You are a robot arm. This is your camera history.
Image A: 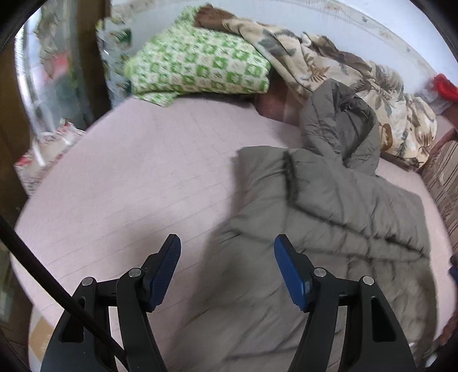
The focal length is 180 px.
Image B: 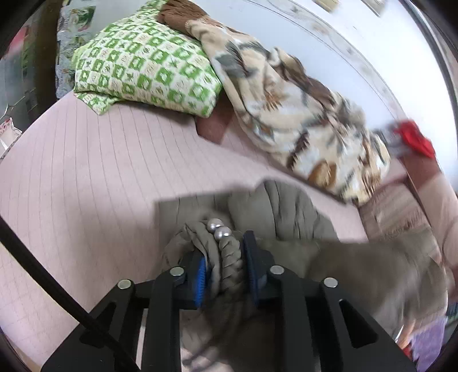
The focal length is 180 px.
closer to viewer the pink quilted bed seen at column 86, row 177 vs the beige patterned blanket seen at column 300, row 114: the pink quilted bed
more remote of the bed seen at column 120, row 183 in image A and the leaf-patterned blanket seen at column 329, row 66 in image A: the leaf-patterned blanket
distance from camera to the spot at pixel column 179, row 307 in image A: 18 cm
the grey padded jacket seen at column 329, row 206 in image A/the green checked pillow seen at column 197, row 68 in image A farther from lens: the green checked pillow
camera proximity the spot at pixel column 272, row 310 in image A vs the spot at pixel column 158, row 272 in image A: the spot at pixel column 158, row 272 in image A
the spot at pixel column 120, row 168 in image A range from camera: 33 cm
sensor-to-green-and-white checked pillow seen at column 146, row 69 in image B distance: 32 cm
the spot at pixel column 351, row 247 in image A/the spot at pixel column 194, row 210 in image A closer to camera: the spot at pixel column 351, row 247 in image A
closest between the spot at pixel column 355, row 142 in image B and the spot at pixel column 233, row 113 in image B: the spot at pixel column 233, row 113 in image B
